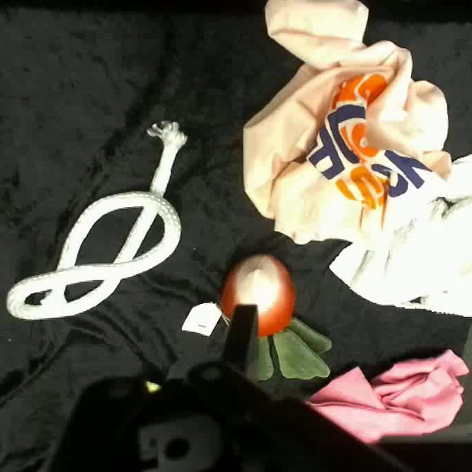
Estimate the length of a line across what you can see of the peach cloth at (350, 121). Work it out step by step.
Actual size ≈ 17.5 cm
Endpoints: (248, 121), (447, 121)
Size in pixels = 447 − 248 = 199 px
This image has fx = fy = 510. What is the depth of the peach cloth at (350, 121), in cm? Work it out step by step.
Depth = focal length × actual size ÷ size in pixels = 510 × 17.5 ÷ 199 = 44.8 cm
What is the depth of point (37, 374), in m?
0.540
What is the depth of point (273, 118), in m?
0.424
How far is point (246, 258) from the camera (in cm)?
52.3
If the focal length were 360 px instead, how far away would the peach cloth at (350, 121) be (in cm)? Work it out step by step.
Depth = focal length × actual size ÷ size in pixels = 360 × 17.5 ÷ 199 = 31.7 cm
